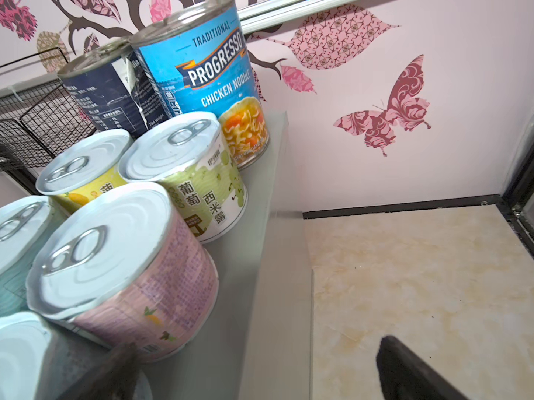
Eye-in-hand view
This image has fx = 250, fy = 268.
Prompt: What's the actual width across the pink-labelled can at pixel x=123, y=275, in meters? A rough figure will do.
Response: 0.09 meters

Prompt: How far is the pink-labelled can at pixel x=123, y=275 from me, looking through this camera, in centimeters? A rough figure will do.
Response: 10 centimeters

